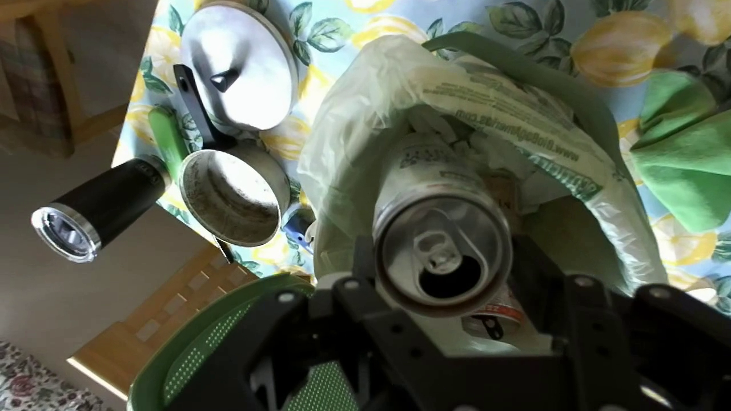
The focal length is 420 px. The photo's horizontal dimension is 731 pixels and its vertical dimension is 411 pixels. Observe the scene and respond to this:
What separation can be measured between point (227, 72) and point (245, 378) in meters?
0.486

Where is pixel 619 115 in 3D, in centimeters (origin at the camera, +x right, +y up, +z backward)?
(25.6, 9.6, -42.8)

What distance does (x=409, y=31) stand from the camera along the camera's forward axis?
17.56 inches

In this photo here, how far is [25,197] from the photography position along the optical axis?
54.42 inches

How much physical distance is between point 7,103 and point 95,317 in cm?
68.5

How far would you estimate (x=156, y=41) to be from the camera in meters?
0.556

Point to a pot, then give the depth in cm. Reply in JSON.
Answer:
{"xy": [233, 197], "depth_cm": 67.6}

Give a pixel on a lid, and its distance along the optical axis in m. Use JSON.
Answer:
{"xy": [240, 69], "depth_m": 0.513}

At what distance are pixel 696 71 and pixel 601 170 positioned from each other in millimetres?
220

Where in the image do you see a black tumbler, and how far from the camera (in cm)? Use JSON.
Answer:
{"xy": [103, 206], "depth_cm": 58.8}

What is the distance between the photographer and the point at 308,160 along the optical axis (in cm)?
31.3

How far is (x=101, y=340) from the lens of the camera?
782mm

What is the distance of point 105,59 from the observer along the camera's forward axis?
5.211ft

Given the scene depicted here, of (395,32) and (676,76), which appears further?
(395,32)

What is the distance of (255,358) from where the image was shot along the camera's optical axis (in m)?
0.092

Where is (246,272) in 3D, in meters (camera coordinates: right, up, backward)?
(-0.290, -0.152, -0.997)

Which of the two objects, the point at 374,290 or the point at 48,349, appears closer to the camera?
the point at 374,290

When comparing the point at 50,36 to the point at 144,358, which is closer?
the point at 144,358

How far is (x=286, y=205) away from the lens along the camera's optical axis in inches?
24.28

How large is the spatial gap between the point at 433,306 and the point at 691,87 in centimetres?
37.2
